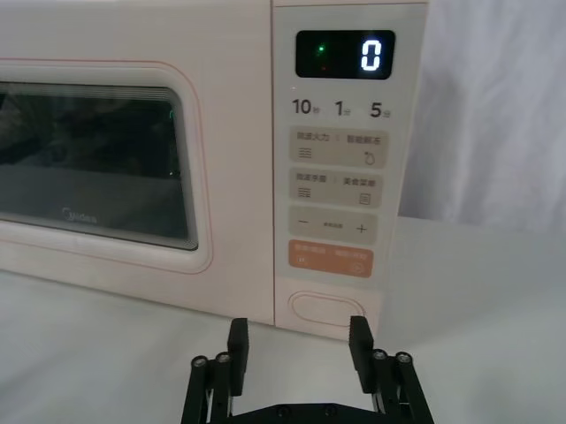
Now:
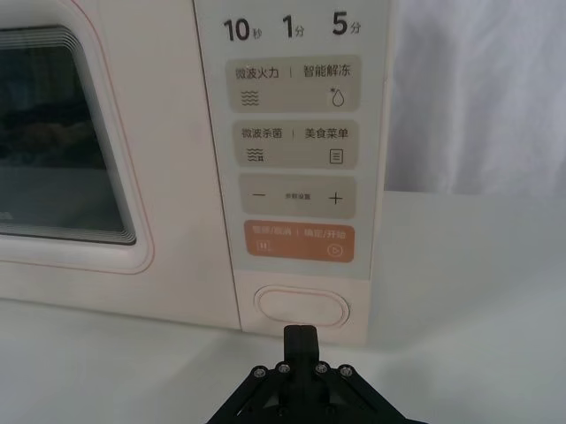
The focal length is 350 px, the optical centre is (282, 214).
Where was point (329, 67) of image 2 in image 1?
[365, 137]
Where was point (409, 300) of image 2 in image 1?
[411, 313]
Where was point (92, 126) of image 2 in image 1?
[178, 159]
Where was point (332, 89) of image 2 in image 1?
[366, 152]
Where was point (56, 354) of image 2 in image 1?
[122, 334]
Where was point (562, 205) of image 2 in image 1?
[552, 241]
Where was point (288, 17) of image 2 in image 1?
[340, 102]
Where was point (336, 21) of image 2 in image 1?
[373, 108]
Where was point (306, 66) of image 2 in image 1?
[349, 135]
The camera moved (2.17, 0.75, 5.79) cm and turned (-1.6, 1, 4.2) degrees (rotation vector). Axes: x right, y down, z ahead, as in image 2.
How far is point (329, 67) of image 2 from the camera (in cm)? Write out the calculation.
In image 1: (365, 137)
Lens distortion: small
With the camera's turn undone = (365, 137) rotated by (1.6, -1, -4.2) degrees = (353, 121)
Disparity in y = 121 - 67 = 54 px
Pixels from centre = 121 - 214 = -93 px
Depth = (focal length · move down - pixels from centre · move ahead) / disparity = (350 · 0.75 - (-93) · 5.79) / 54 = (262.5 - (-538.47)) / 54 = 800.97 / 54 = 14.8 cm
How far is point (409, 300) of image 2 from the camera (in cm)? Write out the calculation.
In image 1: (411, 313)
Lens distortion: small
With the camera's turn undone = (411, 313) rotated by (1.6, -1, -4.2) degrees = (410, 293)
Disparity in y = 293 - 300 = -7 px, too small to triangulate
Depth by eye ≈ 26.7 cm
